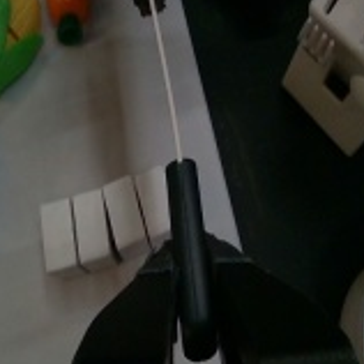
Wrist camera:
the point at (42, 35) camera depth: 32.2 centimeters
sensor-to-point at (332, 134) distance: 29.4 centimeters
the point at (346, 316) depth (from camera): 24.4 centimeters
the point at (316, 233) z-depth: 28.3 centimeters
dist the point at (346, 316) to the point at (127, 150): 18.8 centimeters
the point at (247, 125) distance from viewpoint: 30.4 centimeters
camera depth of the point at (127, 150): 29.8 centimeters
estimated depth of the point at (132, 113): 30.6 centimeters
